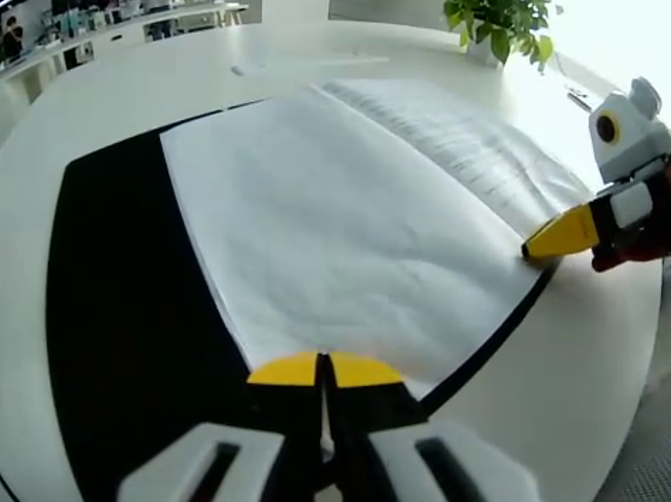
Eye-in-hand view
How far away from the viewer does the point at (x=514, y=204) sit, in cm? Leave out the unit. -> 20.0
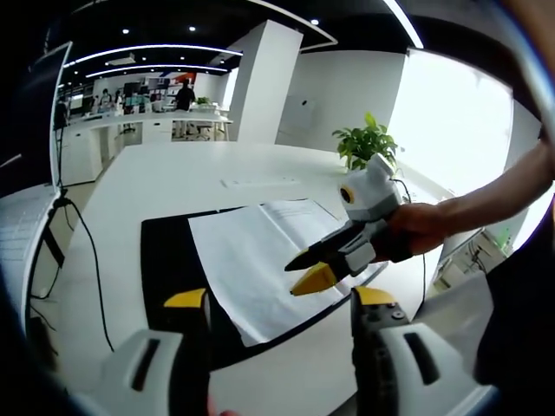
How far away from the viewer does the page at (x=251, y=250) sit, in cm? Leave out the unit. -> 32.8
